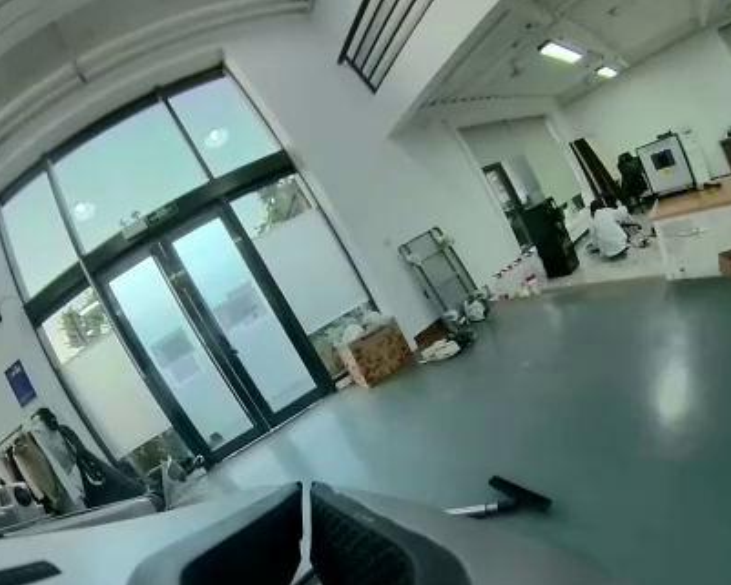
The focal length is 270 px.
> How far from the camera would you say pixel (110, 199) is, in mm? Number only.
2257
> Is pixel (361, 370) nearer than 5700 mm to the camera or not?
yes
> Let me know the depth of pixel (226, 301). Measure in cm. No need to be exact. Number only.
265
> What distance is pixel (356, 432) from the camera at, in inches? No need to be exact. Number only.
75
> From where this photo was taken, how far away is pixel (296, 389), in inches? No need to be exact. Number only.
111
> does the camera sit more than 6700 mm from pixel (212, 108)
no
